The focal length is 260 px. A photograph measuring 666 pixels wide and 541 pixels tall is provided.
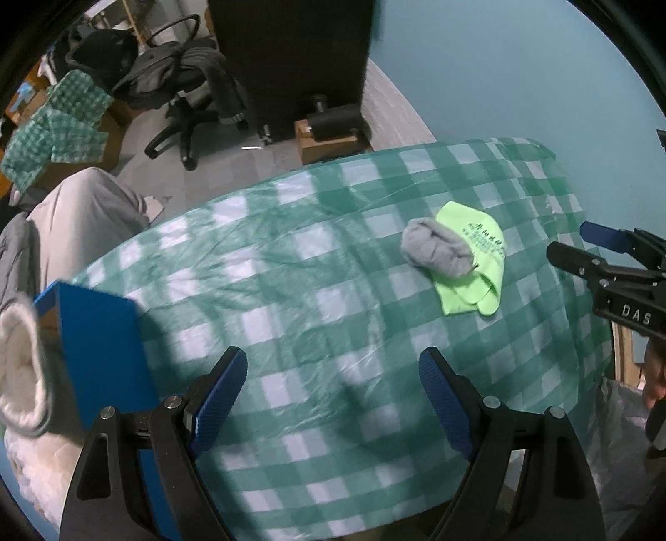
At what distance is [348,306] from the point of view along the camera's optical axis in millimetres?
222

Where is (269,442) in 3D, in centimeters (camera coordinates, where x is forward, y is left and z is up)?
(19.6, 5.7, -14.9)

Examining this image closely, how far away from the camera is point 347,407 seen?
20.5cm

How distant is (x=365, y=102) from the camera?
889 millimetres

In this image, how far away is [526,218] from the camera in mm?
242

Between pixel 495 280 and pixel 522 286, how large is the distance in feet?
0.249

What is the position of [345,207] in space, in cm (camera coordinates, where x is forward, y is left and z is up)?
(24.0, -1.4, 7.0)

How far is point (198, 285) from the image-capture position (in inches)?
8.80

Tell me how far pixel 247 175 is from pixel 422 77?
0.821m

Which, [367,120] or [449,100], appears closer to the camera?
[449,100]

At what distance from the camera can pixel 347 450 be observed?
19.6 centimetres

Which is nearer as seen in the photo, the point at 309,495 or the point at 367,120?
the point at 309,495

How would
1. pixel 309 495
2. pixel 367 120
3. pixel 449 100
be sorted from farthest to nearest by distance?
pixel 367 120 > pixel 449 100 > pixel 309 495

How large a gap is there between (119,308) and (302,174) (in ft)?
0.770

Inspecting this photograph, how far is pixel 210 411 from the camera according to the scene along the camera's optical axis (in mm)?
72

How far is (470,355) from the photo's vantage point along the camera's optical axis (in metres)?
0.213

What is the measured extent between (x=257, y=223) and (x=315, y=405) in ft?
0.583

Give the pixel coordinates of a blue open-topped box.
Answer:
[100,350]
